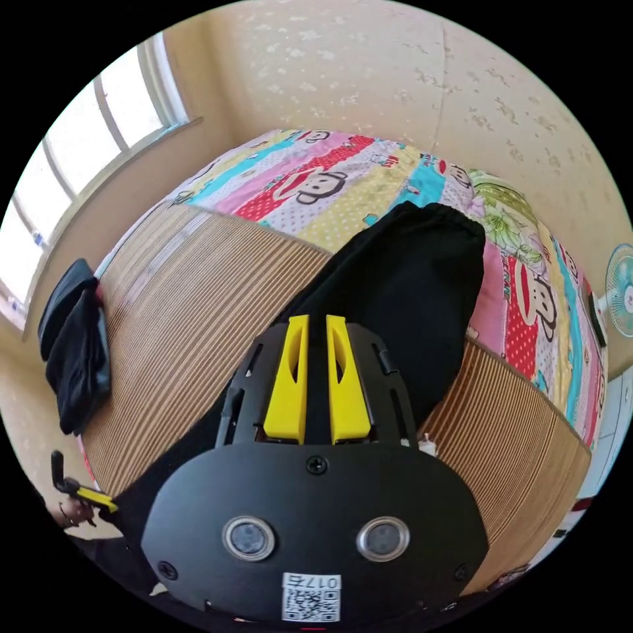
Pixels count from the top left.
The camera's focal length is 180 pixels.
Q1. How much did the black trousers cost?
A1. The photo can't tell me that.

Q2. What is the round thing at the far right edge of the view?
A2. It looks like an electric fan with pale blue blades.

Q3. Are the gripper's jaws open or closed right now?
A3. Slightly open.

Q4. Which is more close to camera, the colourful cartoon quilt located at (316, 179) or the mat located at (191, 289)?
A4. mat

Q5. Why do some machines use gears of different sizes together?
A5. Different-sized gears let a machine trade speed for turning force, or the other way round.

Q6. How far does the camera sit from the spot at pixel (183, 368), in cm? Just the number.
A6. 26.5

